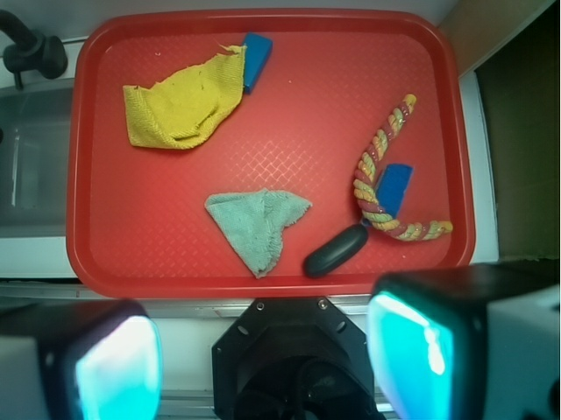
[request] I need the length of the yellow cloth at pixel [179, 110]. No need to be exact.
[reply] 0.13 m
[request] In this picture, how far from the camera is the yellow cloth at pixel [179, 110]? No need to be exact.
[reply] 0.29 m
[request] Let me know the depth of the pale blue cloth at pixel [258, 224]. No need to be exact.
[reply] 0.28 m
